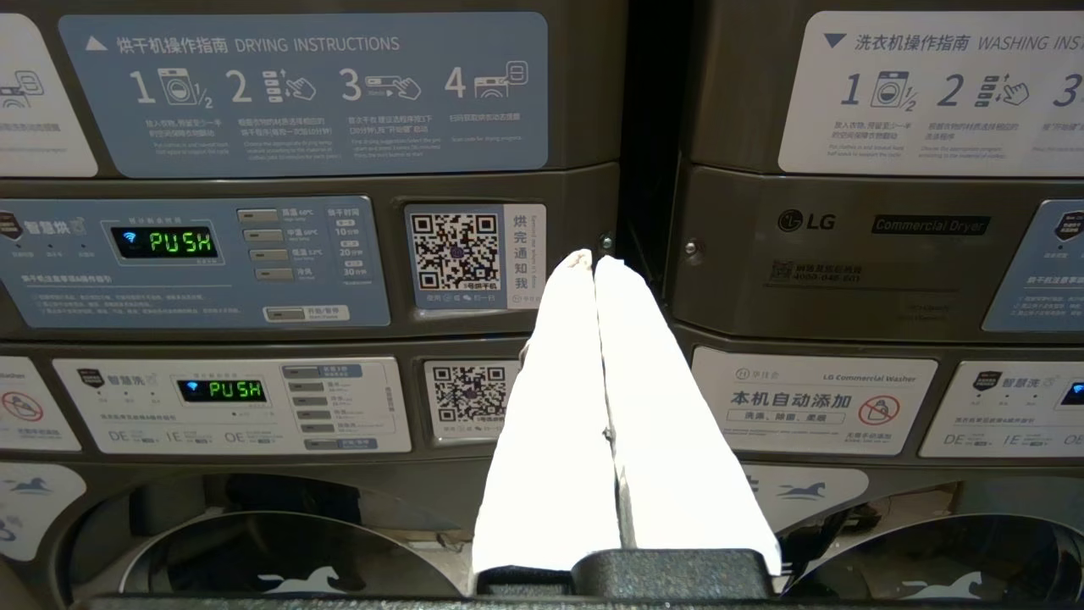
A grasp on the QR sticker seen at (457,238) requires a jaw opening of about 6cm.
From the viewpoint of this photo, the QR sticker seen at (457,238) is 41cm away.
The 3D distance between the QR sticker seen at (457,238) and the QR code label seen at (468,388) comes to 14cm.
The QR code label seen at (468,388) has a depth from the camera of 48cm.
